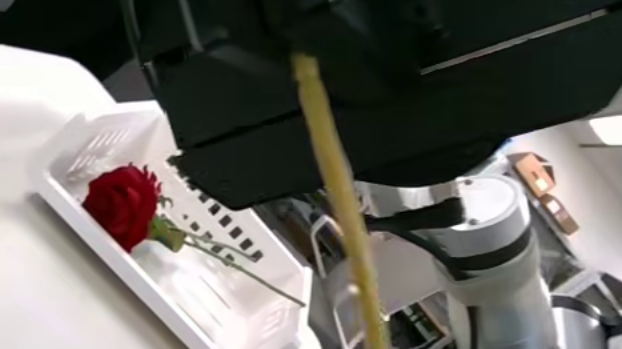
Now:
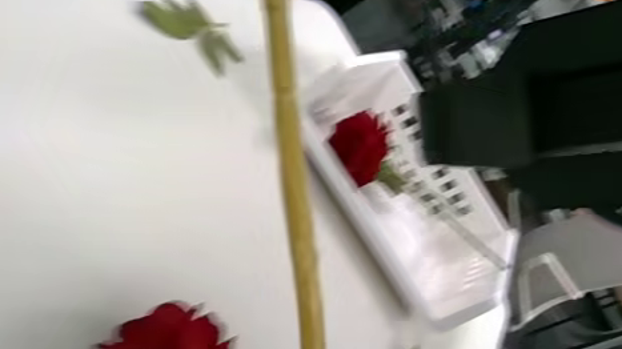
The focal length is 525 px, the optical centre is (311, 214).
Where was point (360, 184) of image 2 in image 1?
[130, 244]
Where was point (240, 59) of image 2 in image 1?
out of view
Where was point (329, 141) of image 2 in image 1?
[86, 202]
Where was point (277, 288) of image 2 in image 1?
out of view
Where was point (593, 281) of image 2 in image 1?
[396, 302]
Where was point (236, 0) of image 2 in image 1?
out of view
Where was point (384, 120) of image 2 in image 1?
[156, 174]
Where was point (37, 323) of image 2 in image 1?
out of view
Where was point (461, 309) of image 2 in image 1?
out of view
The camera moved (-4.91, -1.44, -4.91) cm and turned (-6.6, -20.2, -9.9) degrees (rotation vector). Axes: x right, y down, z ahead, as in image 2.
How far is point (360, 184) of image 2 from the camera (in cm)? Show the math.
Match in image 1: (130, 244)
Lens distortion: small
Without the rotation = (130, 244) rotated by (6.6, 20.2, 9.9) degrees = (324, 169)
Shift in x = 324 - 360 = -36 px
Pixels from centre = 324 - 311 = 13 px
Depth = (focal length × move right - pixels from centre × move ahead) / shift = (525 × (-4.91) - 13 × (-4.91)) / (-36) = (-2577.75 - (-63.83)) / (-36) = -2513.92 / (-36) = 69.8 cm
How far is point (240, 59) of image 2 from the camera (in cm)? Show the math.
Match in image 1: out of view, so can't triangulate
Depth by eye ≈ 69.8 cm
